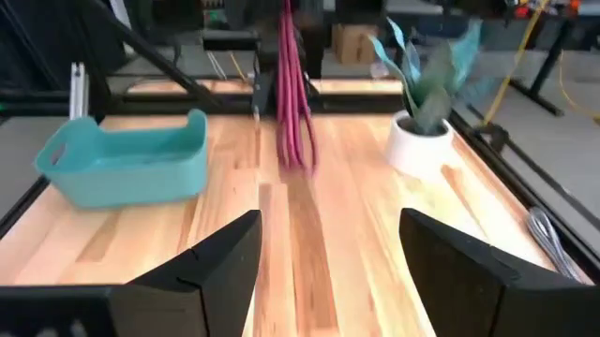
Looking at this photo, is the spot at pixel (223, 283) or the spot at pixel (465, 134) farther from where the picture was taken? the spot at pixel (465, 134)
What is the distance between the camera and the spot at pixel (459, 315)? about 0.072 m
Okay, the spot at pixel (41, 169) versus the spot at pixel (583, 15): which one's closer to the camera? the spot at pixel (41, 169)
